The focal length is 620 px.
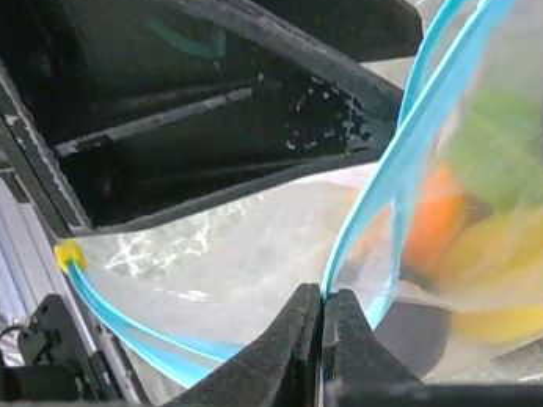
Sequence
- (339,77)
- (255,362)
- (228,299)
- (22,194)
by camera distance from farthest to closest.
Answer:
(228,299), (22,194), (339,77), (255,362)

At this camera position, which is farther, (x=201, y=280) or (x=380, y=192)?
(x=201, y=280)

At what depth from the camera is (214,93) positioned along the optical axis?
13.7 centimetres

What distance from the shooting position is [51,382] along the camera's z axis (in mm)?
536

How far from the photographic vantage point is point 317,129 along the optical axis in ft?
0.462

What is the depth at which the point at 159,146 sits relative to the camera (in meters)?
0.148

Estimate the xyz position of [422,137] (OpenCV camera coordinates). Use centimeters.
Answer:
(3.5, -1.5, 14.1)

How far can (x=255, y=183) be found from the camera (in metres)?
0.147

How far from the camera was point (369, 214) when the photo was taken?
145 mm

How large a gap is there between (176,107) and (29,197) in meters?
0.040

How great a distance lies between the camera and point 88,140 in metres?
0.138

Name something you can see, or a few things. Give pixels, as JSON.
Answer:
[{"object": "blue zip strip", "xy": [441, 57]}, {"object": "yellow slider", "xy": [69, 256]}]

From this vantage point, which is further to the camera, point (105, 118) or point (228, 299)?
point (228, 299)

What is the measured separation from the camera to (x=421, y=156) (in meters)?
0.144

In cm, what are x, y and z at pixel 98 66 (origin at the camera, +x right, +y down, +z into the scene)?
(-3.7, -2.9, 13.9)

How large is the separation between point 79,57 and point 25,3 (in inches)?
0.56
